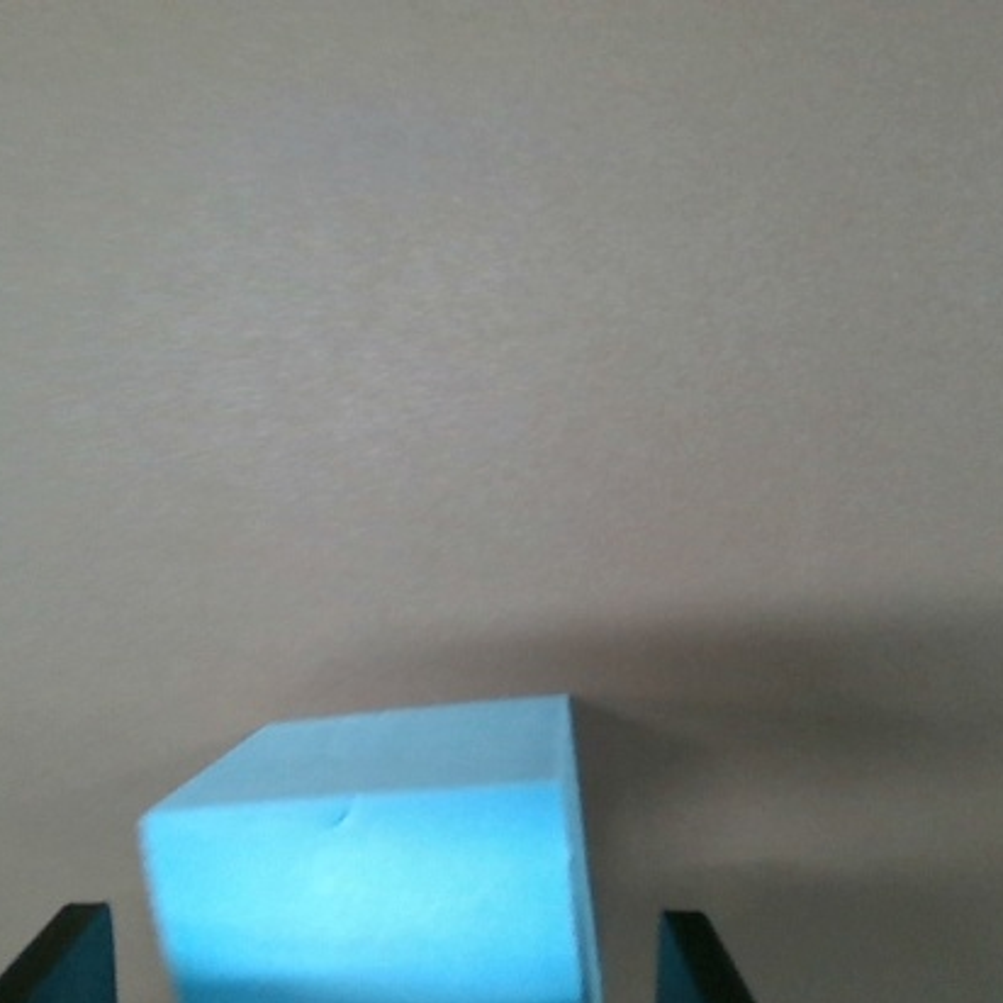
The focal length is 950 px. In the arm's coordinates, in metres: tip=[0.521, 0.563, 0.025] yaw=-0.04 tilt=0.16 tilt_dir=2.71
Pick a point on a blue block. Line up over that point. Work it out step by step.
Blue block: at (378, 926)
Going straight down, the gripper lands at: (394, 930)
Error right in the picture ≈ 0.005 m
Error up in the picture ≈ 0.015 m
Picture right, in the arm's axes = (cos(yaw), sin(yaw)) = (cos(-0.04), sin(-0.04)) = (0.999, -0.040)
Picture up, in the arm's axes = (-sin(yaw), cos(yaw)) = (0.040, 0.999)
Move = error right × picture right + error up × picture up = 0.005 × (0.999, -0.040) + 0.015 × (0.040, 0.999) = (0.006, 0.015) m
Goal = tip + move = (0.521, 0.563) + (0.006, 0.015) = (0.527, 0.578) m
Distance to move = √(0.006² + 0.015²) = 0.016 m
Already lined up (within 0.02 m)? 0.016 < 0.02, so yes
